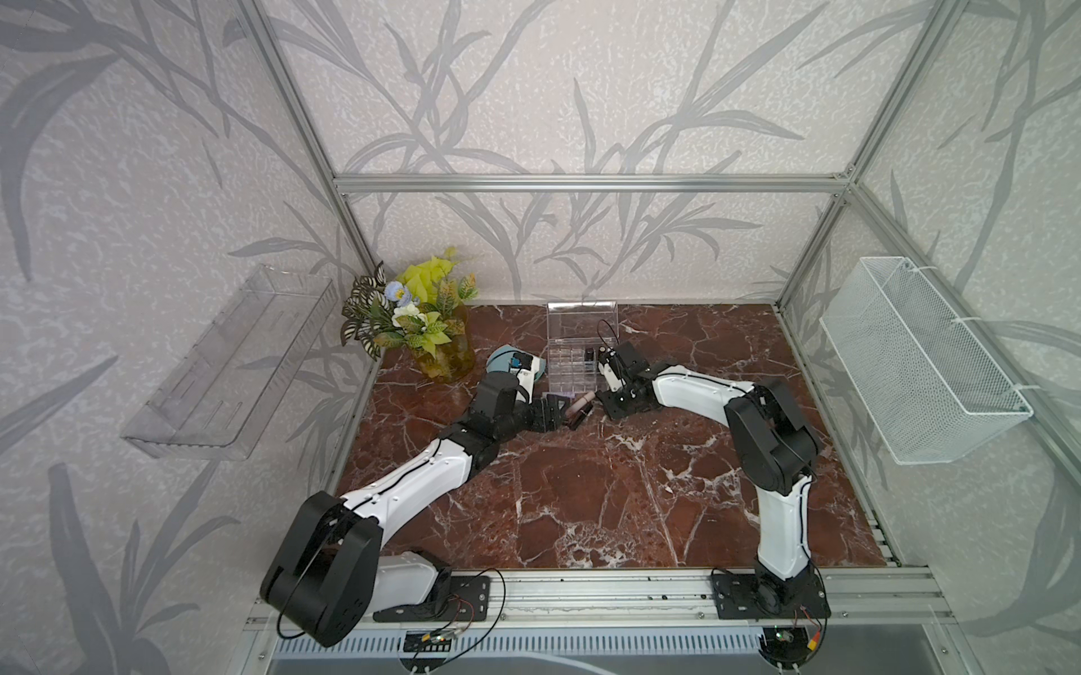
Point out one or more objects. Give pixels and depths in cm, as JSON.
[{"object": "artificial flowers in yellow vase", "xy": [420, 309], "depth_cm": 90.3}, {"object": "aluminium front rail", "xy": [524, 601], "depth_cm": 76.0}]
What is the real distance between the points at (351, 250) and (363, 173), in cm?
21.3
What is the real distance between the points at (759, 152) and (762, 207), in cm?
15.4
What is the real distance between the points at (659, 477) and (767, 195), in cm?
72.4
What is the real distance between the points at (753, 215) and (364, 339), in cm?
96.7
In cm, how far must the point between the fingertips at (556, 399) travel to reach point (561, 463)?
16.4
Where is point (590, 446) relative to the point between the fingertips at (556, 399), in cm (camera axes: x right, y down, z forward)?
7.6, 12.0, 8.8
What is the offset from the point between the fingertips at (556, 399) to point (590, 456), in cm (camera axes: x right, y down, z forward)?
7.4, 13.9, 7.5
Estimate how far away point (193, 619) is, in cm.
62.7
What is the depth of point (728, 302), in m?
1.260
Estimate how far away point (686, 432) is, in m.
0.972
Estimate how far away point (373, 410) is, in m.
1.009
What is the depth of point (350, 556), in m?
0.416
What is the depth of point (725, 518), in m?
0.846
